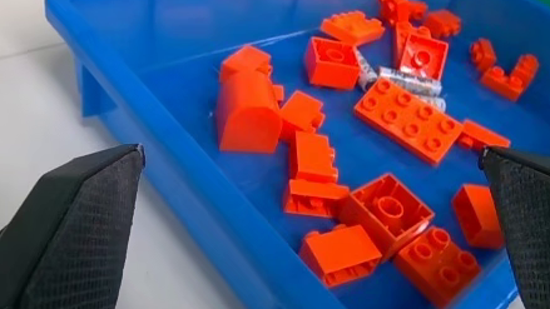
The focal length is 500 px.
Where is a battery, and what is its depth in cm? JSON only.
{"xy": [422, 86], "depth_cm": 34.0}
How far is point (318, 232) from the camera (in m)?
0.238
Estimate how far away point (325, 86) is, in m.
0.332
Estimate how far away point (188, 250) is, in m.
0.219
